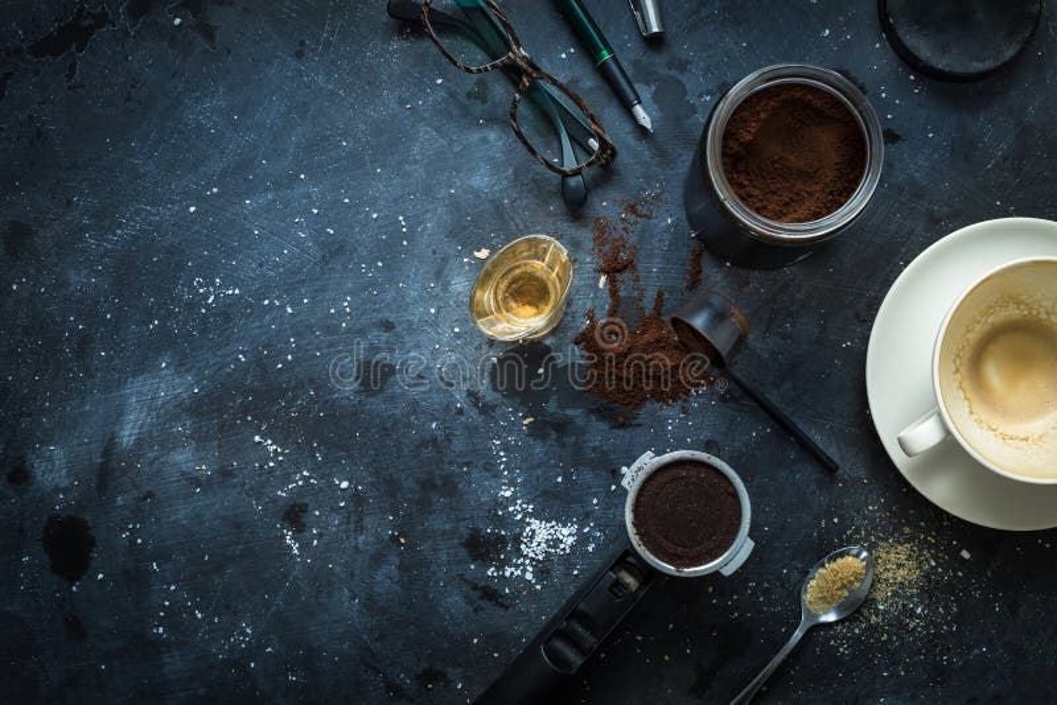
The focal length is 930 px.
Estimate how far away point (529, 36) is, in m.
0.49
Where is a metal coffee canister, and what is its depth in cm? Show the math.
Location: (749, 225)
Opposite edges: (712, 251), (847, 79)
Size in the image = √((847 - 712)² + (251 - 79)²) = 219 px
Physical size ≈ 10.3 cm
Depth = focal length × physical size / size in the image = 930 × 10.3 / 219 = 43.7 cm
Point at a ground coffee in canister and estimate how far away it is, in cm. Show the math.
Location: (793, 152)
Opposite edges: (723, 135), (864, 170)
Size in the image = √((864 - 723)² + (170 - 135)²) = 145 px
Physical size ≈ 6.9 cm
Depth = focal length × physical size / size in the image = 930 × 6.9 / 145 = 44.3 cm
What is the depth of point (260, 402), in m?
0.50
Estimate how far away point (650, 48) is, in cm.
48.4
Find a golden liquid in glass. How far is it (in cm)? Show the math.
Location: (522, 289)
Opposite edges: (486, 334), (559, 243)
Size in the image = √((559 - 486)² + (334 - 243)²) = 117 px
Physical size ≈ 6.1 cm
Depth = focal length × physical size / size in the image = 930 × 6.1 / 117 = 48.5 cm
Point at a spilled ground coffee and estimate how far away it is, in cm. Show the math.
Location: (633, 329)
Opposite edges: (622, 205), (646, 400)
Size in the image = √((646 - 622)² + (400 - 205)²) = 196 px
Physical size ≈ 10.2 cm
Depth = focal length × physical size / size in the image = 930 × 10.2 / 196 = 48.4 cm
